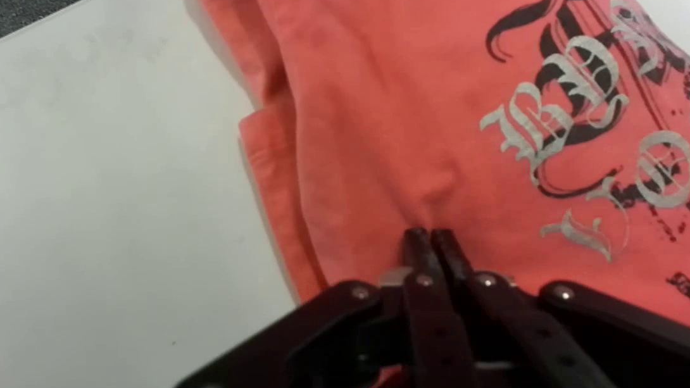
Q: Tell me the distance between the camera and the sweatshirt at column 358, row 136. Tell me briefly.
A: 0.171 m or so.
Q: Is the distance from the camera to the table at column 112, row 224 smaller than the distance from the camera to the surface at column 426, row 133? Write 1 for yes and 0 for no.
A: 0
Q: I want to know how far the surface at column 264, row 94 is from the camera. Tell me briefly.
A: About 0.197 m from the camera.
